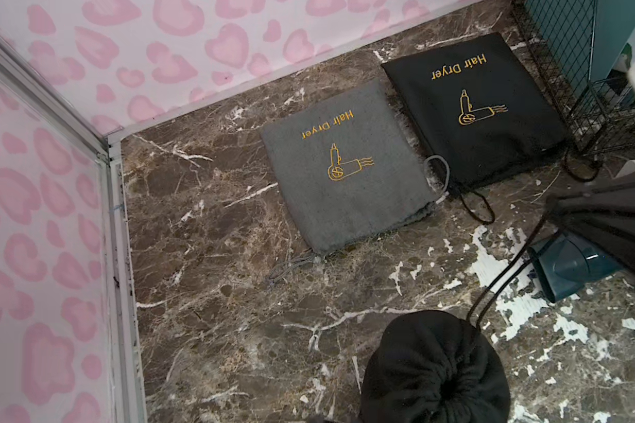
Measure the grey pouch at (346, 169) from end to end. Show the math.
Physical size: about 20.3 cm
Opposite edges: (283, 197), (408, 144)
Size in the image = sqrt((408 - 283)^2 + (197 - 144)^2) = 136 px
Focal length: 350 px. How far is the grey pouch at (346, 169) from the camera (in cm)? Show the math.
Depth = focal length * physical size / size in the image = 350 * 20.3 / 136 = 52.2 cm
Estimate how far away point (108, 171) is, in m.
0.618
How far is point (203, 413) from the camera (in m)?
0.426
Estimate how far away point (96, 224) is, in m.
0.593
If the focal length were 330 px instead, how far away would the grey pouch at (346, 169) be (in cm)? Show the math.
Depth = focal length * physical size / size in the image = 330 * 20.3 / 136 = 49.3 cm
